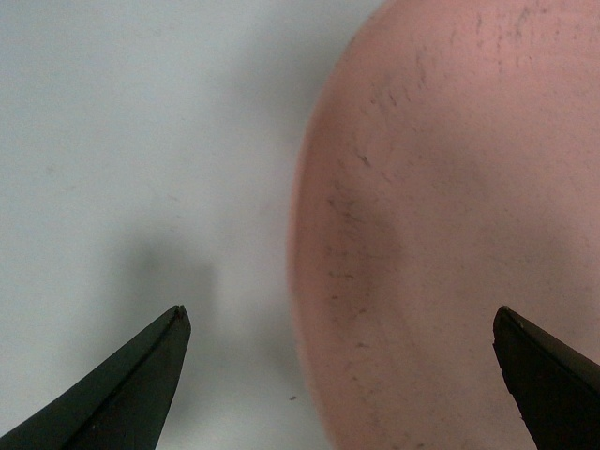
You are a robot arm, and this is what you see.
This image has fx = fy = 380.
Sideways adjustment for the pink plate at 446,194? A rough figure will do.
Roughly 4 cm to the right.
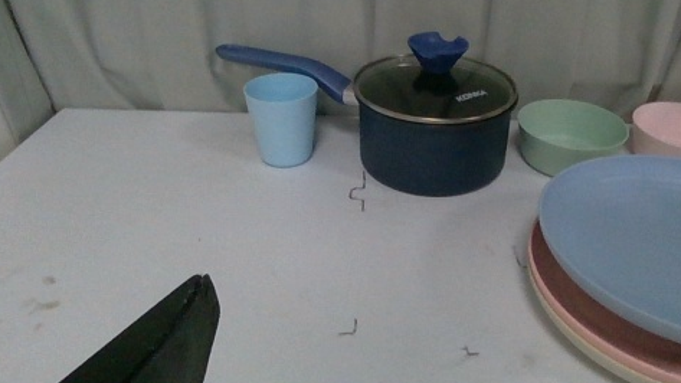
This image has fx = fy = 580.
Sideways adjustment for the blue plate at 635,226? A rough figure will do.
Roughly 20 cm to the right.
